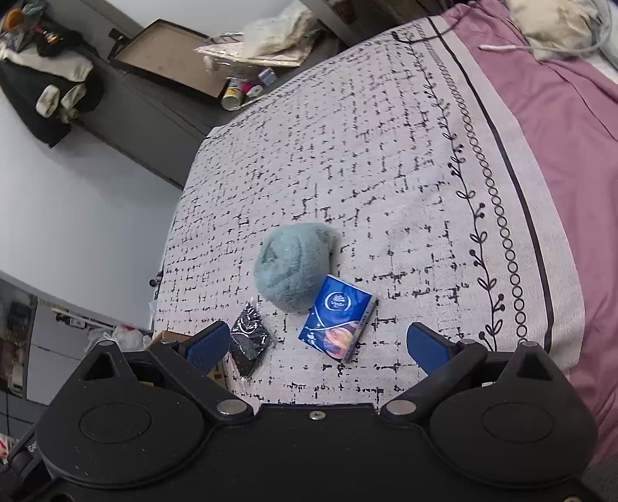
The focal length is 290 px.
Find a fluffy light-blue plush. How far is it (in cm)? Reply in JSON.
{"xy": [292, 265], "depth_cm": 26.5}
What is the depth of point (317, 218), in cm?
35.6
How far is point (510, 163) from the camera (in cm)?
23.6
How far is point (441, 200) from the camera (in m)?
0.261
